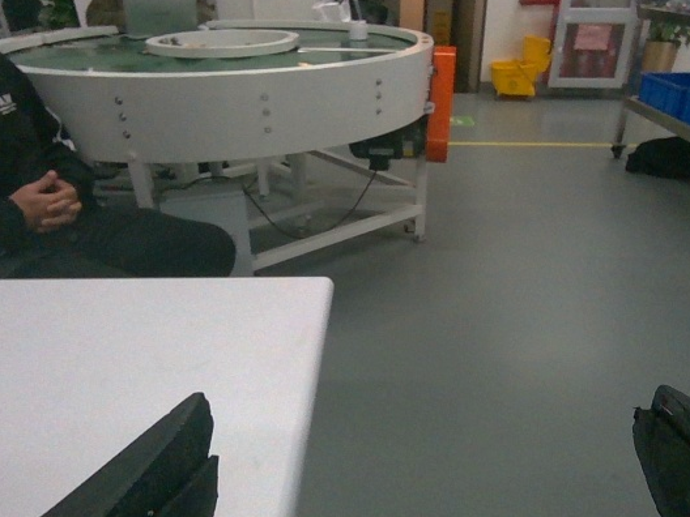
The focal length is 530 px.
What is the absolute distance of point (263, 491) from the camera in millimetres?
378

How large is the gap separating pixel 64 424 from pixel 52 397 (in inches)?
1.65

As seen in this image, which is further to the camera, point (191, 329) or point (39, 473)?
point (191, 329)

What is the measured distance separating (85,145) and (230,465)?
1.33m

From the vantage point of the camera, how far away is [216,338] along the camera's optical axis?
545 millimetres

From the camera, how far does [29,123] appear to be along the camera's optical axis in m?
1.28

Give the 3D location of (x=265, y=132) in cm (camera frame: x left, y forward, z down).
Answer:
(21.6, 150.3, -34.9)

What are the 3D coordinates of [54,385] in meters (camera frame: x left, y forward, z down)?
(0.265, 0.500, 0.117)

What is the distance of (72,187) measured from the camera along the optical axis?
1265mm

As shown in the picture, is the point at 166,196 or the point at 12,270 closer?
the point at 12,270

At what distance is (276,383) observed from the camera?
1.575 feet

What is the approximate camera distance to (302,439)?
42.9 cm

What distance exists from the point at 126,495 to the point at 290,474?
0.35 metres

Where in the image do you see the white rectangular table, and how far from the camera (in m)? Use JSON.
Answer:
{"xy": [99, 384], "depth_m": 0.497}

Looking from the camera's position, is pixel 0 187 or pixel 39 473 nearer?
pixel 39 473

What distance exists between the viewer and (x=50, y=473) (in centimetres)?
41.0

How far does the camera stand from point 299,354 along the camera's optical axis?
1.688 feet
